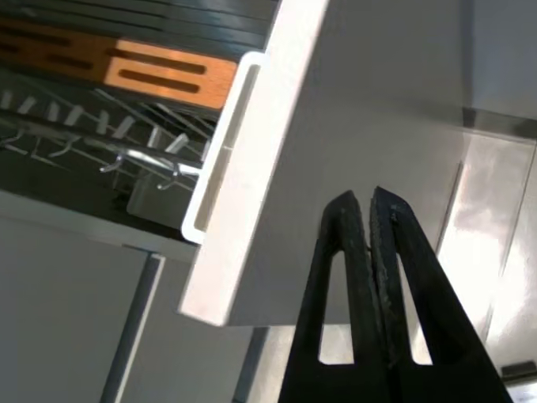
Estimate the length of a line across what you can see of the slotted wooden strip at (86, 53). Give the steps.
Actual span ≈ 4.8 cm
Edge pixels: (81, 79), (91, 34)
Span in the image = √((91 − 81)² + (79 − 34)²) = 46 px
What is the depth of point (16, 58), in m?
0.556
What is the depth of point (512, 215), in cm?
91.4
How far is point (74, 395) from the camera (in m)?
0.520
